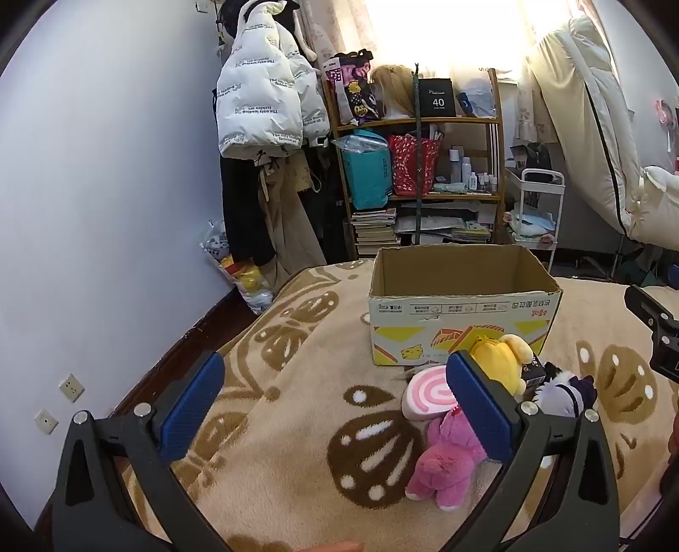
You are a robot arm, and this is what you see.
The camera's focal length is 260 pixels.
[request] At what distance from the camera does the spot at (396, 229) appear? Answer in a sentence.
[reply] The spot at (396, 229) lies at roughly 1116 mm from the camera.
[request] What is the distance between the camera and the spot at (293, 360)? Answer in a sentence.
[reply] Seen from the camera, the spot at (293, 360) lies at a depth of 377 mm.
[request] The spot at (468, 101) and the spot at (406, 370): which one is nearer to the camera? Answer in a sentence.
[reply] Of the spot at (468, 101) and the spot at (406, 370), nearest the camera position is the spot at (406, 370).
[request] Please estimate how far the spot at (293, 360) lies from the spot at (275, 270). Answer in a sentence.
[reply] A straight line from the spot at (293, 360) to the spot at (275, 270) would be 833 mm long.
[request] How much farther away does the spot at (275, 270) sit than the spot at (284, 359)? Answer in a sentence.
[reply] The spot at (275, 270) sits deeper in the scene than the spot at (284, 359), by 773 mm.
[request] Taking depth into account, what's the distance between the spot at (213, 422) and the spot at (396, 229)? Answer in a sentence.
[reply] From the spot at (213, 422) to the spot at (396, 229) it is 1014 mm.
